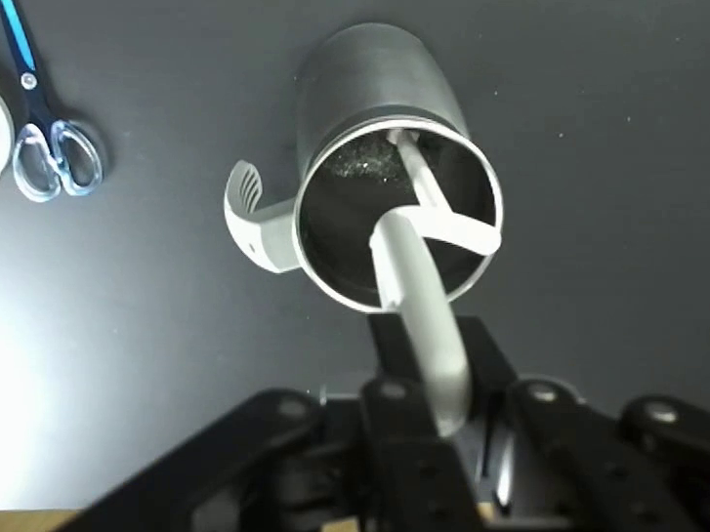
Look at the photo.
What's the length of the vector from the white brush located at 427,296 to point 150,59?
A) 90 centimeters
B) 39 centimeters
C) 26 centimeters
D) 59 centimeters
B
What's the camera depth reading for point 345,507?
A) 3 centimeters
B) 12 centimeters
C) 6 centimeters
B
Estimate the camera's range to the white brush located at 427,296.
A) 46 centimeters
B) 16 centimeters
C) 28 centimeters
B
